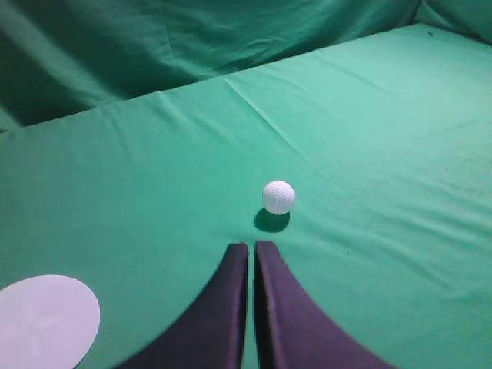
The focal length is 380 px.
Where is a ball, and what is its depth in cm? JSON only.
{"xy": [279, 195], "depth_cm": 40.8}
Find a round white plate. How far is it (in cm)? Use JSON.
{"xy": [50, 317], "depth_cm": 33.7}
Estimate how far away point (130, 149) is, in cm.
52.3
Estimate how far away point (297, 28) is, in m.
0.716
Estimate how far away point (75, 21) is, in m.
0.521
